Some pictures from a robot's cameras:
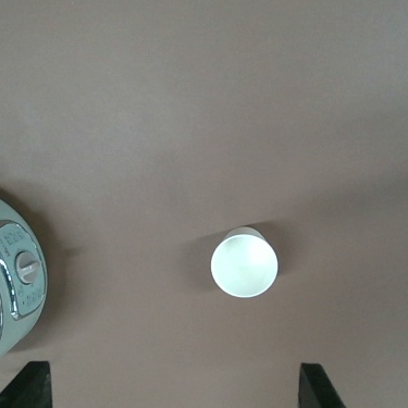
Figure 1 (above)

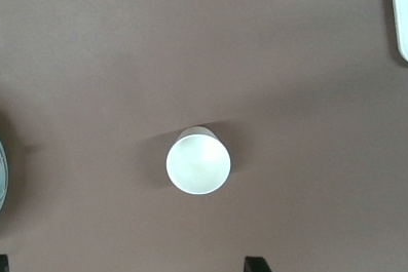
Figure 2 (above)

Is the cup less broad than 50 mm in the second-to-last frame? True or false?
false
